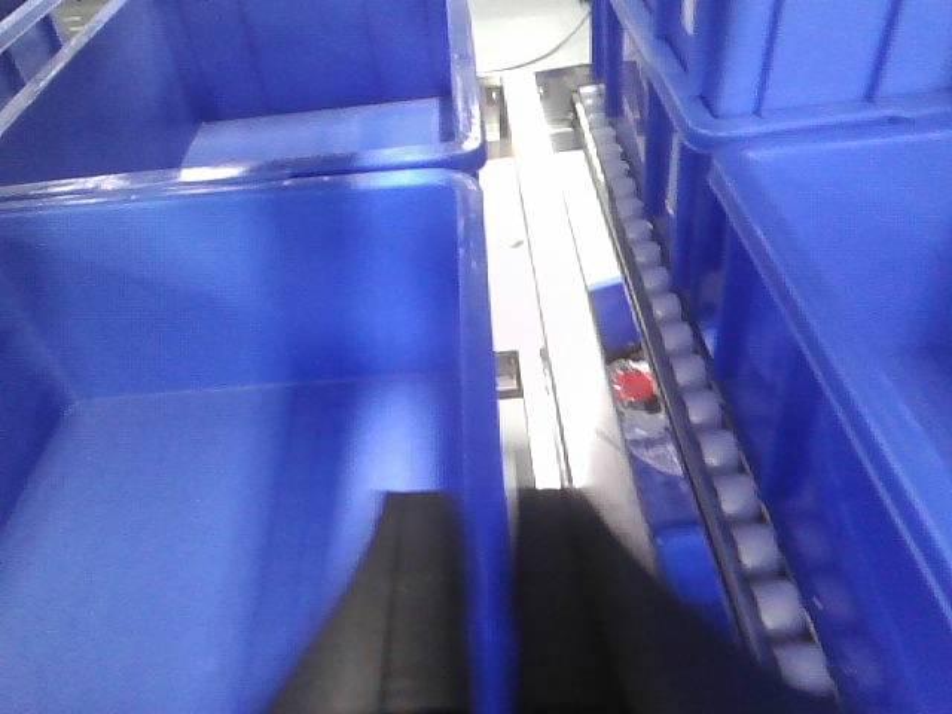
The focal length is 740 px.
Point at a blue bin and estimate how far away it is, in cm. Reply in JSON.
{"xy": [835, 365], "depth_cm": 29.1}
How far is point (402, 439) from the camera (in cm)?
48.7
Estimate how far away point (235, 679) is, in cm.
37.8
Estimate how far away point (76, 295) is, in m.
0.48
